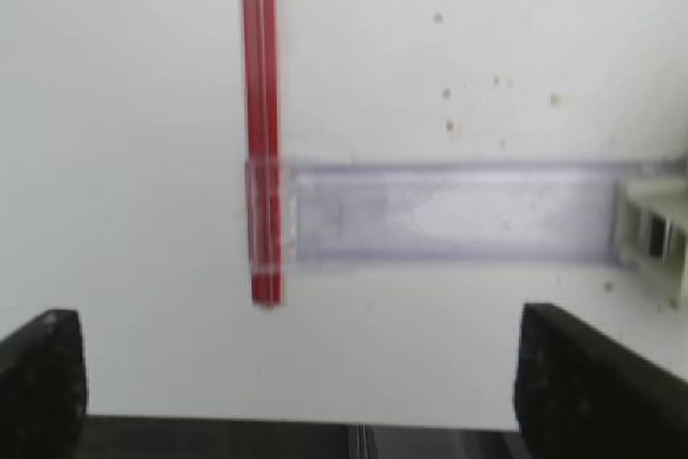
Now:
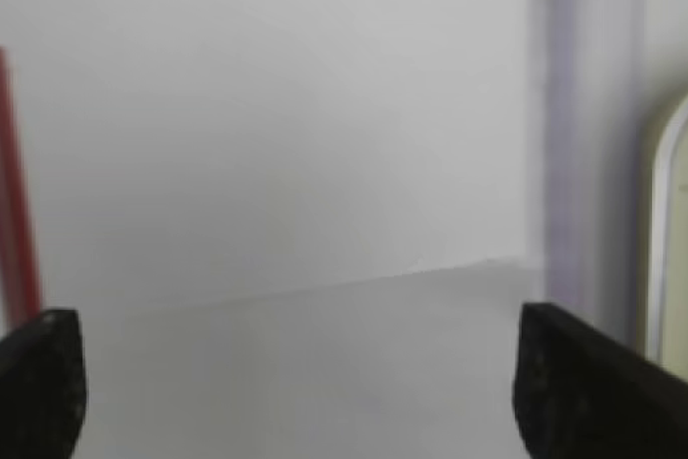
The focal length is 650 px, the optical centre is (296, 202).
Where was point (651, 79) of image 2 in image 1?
out of view
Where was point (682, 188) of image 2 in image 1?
out of view
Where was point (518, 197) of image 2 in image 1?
out of view
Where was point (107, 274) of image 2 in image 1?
out of view
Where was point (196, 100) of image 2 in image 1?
out of view
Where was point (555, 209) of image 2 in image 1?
out of view
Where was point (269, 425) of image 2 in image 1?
out of view
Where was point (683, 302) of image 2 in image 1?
out of view
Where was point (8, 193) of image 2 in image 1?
out of view
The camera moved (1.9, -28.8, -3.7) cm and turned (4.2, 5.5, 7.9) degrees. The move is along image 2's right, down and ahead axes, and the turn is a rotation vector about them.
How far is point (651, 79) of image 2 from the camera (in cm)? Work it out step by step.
Same point in image 1: out of view, so can't triangulate
Estimated depth ≈ 19.4 cm
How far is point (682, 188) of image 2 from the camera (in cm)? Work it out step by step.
Same point in image 1: out of view, so can't triangulate
Estimated depth ≈ 20.2 cm
